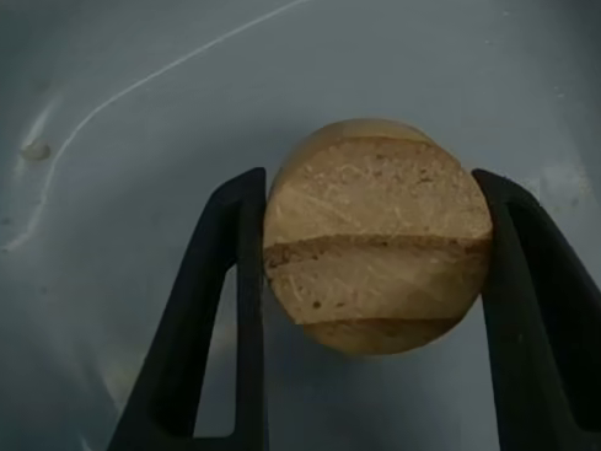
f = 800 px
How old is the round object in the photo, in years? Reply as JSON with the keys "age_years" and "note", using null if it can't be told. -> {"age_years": null, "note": "The object's age can't be told from the photo."}
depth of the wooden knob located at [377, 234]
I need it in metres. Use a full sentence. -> The depth of the wooden knob located at [377, 234] is 0.106 m.
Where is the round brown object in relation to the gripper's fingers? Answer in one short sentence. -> The round brown object is between the two black gripper fingers.
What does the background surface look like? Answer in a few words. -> Dull blue-grey, with scuffs and scratches
